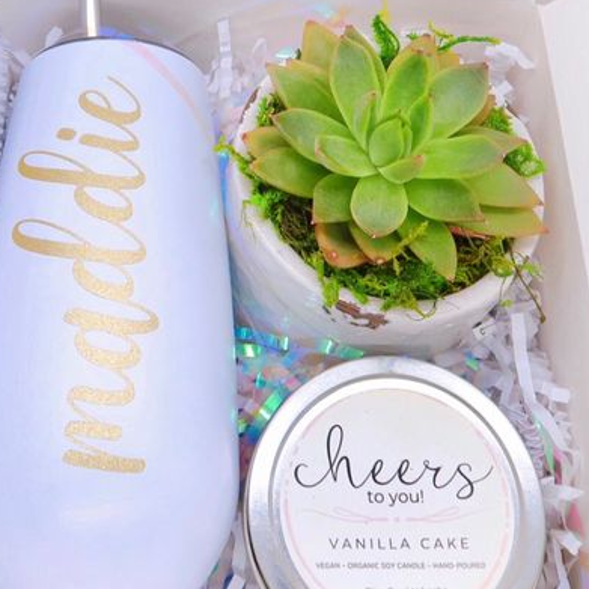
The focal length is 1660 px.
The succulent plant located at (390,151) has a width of 7.7 cm.
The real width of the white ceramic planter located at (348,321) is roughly 7.5 cm.
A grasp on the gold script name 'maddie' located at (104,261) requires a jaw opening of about 3.2 cm.
